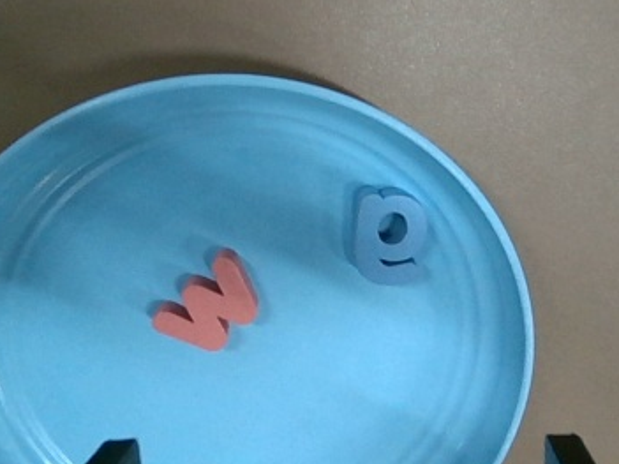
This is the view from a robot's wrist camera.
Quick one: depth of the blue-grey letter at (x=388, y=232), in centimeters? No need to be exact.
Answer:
23
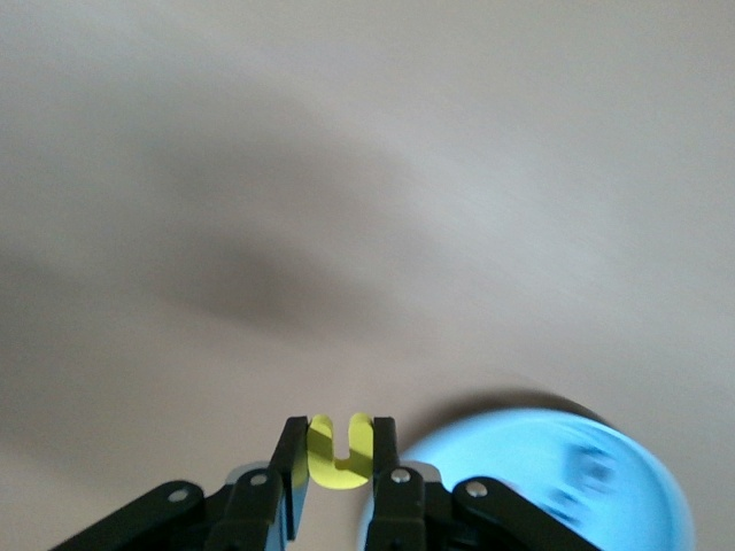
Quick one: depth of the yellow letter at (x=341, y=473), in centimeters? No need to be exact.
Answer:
15
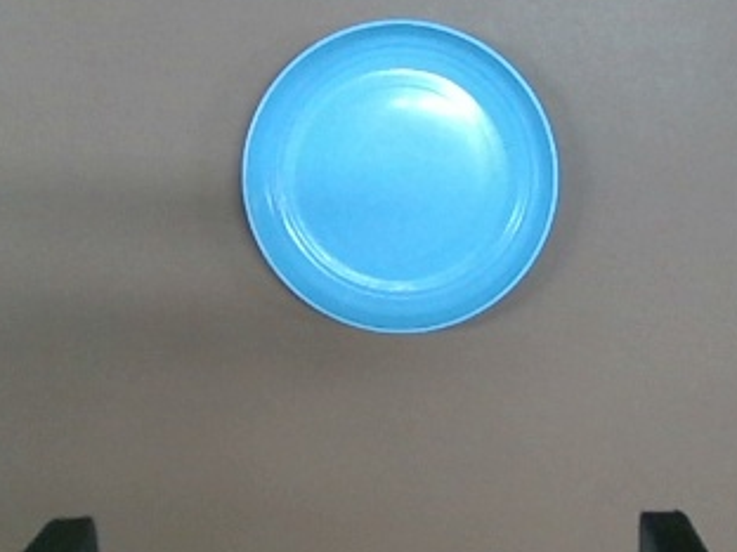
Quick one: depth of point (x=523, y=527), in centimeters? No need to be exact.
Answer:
64
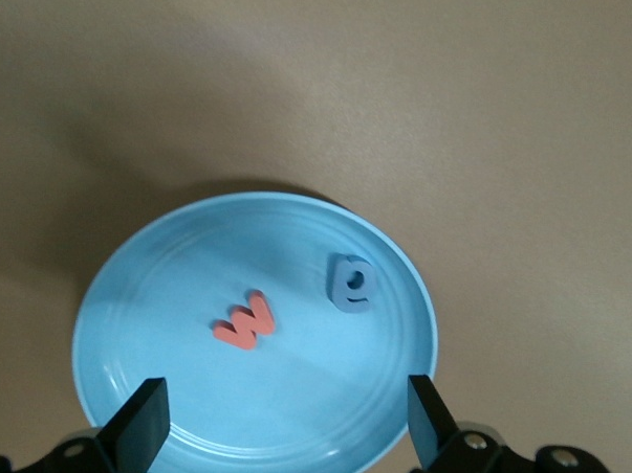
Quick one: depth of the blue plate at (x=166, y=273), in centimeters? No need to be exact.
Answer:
22
